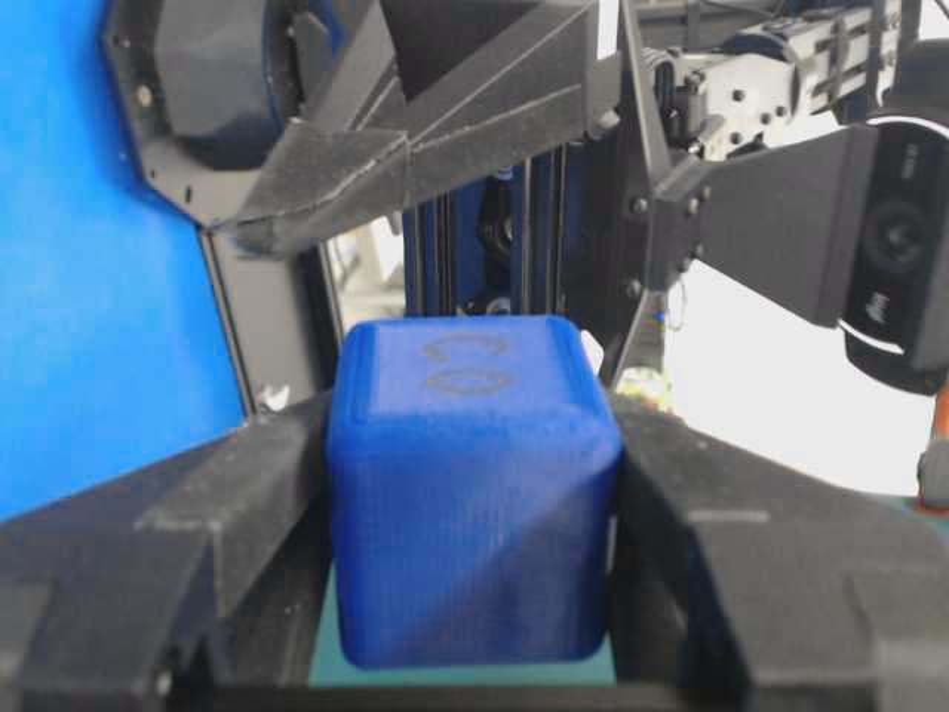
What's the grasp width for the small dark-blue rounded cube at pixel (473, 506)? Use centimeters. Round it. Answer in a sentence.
The true width of the small dark-blue rounded cube at pixel (473, 506) is 3cm.
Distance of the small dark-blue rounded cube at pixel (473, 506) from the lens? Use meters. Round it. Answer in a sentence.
The depth of the small dark-blue rounded cube at pixel (473, 506) is 0.11m.
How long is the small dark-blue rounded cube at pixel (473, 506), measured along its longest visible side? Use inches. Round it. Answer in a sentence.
The true length of the small dark-blue rounded cube at pixel (473, 506), not its pixel size, is 2in.
